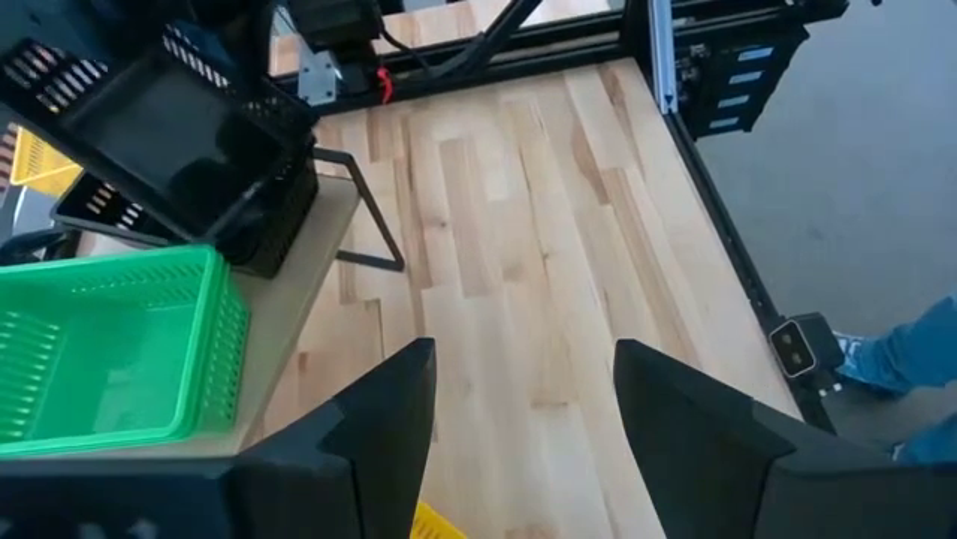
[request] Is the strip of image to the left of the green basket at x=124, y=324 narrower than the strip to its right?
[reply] yes
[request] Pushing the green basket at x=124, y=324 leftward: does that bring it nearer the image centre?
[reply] no
